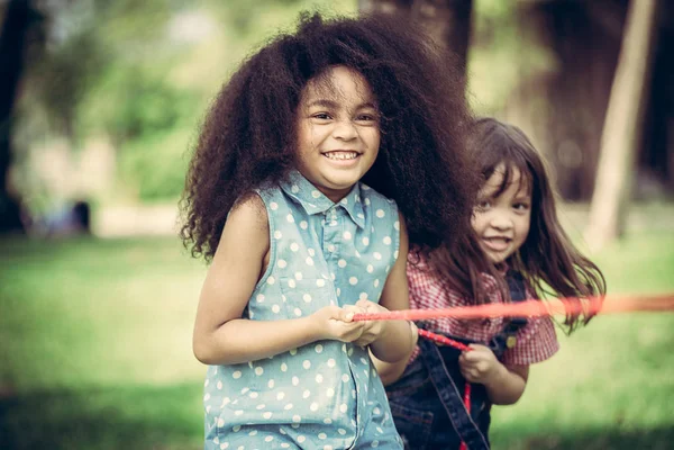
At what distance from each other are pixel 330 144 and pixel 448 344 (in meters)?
0.76

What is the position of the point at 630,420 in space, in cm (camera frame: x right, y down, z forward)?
(146, 97, 369)

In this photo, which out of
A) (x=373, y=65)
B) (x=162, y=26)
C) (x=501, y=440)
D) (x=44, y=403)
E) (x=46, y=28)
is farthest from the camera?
(x=162, y=26)

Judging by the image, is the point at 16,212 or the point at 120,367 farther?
the point at 16,212

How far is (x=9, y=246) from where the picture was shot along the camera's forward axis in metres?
11.9

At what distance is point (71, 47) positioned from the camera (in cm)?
1605

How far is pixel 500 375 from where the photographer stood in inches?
89.4

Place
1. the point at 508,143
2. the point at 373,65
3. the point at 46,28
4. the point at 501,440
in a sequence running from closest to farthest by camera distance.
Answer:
the point at 373,65, the point at 508,143, the point at 501,440, the point at 46,28

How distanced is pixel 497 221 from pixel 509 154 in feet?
0.70

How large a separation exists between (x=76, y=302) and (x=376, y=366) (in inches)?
225

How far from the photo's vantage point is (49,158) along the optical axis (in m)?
25.8

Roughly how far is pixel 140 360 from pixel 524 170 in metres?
3.78

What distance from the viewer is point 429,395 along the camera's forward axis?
231 centimetres

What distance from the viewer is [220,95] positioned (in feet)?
6.64

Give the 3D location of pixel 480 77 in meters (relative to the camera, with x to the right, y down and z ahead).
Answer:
(2.35, -2.43, 12.26)

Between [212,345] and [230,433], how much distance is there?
0.22 meters

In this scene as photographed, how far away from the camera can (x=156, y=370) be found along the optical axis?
5.12 meters

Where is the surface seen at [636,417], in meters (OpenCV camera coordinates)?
(1.49, 0.96, 3.71)

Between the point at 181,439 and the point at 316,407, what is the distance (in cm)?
224

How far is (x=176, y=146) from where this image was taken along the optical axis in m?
23.3

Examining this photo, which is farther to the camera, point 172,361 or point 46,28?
point 46,28

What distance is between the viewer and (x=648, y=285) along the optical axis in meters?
6.50

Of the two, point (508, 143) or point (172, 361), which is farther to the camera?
point (172, 361)
